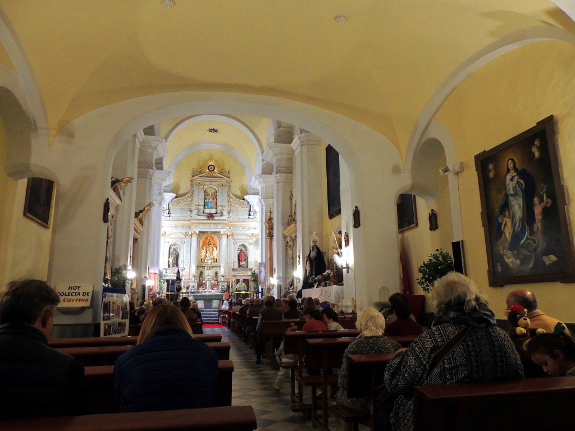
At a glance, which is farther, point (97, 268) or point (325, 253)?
point (325, 253)

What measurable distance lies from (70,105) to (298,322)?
4969 millimetres

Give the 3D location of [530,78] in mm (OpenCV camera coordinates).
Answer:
(2892, -1631, 5266)

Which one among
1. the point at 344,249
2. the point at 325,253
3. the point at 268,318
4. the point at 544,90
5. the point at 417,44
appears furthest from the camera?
the point at 325,253

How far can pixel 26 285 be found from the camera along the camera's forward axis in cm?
181

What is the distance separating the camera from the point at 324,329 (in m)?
5.40

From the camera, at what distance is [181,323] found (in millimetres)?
2197

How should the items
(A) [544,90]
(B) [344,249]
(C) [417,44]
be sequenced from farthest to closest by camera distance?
(B) [344,249] → (C) [417,44] → (A) [544,90]

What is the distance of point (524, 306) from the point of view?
3.59m

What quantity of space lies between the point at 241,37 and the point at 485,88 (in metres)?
3.55

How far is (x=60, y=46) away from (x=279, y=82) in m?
3.34

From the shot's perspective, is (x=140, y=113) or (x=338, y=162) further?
(x=338, y=162)

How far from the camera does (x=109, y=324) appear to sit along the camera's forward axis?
662 centimetres

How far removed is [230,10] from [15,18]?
8.49ft

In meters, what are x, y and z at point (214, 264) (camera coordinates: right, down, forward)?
(-4.49, 3.00, 27.39)

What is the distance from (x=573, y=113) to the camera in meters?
4.59

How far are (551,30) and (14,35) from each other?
20.2ft

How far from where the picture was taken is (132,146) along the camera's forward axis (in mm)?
11414

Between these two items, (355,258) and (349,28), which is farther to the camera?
(355,258)

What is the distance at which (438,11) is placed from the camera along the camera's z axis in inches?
218

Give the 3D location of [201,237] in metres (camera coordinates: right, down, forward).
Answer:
(-5.40, 1.39, 27.75)

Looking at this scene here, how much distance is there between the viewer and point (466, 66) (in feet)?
20.4

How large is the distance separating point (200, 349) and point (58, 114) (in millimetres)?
6131
